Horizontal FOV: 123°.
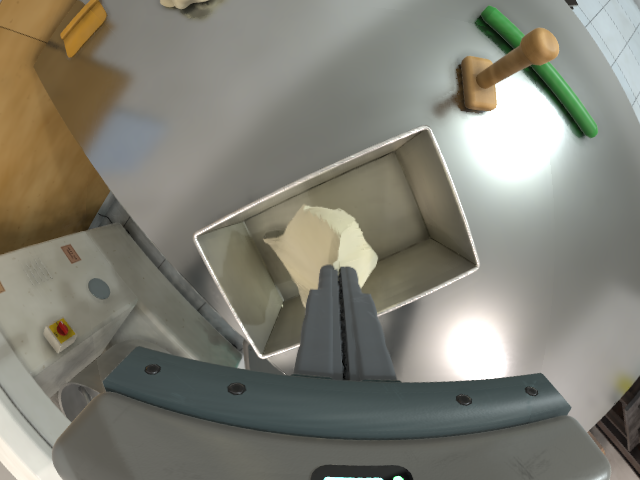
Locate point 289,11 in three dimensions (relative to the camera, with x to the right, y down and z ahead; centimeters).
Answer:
(-4.8, -36.0, 37.4)

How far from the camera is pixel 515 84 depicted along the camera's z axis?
0.376 metres

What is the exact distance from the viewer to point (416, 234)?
43.1cm

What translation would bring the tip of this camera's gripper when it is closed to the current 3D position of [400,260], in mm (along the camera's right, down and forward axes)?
(101, 0, 201)

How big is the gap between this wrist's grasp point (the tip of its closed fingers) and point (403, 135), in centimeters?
15.8

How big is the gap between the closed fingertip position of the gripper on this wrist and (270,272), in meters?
0.264

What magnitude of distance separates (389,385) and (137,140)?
526 mm

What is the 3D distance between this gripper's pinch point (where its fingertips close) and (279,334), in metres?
0.189

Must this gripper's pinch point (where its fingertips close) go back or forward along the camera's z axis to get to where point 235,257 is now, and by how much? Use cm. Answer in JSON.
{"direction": "forward", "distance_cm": 16.5}

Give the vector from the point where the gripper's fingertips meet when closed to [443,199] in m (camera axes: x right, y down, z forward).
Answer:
(0.127, -0.075, 0.108)

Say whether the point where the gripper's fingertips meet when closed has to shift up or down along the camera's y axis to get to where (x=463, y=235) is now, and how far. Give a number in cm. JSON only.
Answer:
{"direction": "up", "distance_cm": 3.4}

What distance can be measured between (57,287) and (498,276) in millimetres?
1256

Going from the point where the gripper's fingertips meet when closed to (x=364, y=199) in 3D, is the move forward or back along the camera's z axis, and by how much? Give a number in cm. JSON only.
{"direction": "forward", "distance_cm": 21.9}

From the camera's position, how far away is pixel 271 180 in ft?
1.410

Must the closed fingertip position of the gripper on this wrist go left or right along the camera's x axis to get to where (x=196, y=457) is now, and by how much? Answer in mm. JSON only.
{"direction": "left", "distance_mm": 35}

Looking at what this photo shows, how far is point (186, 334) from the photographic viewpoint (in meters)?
1.174

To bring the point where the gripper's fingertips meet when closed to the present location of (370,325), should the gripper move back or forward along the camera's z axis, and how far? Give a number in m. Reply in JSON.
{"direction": "back", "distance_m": 0.082}

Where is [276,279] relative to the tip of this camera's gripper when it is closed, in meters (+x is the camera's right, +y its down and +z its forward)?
(-0.079, 0.032, 0.250)

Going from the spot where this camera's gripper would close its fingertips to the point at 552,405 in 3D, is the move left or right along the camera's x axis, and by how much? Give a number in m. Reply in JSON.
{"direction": "right", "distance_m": 0.053}

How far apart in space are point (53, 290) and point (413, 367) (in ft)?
3.624
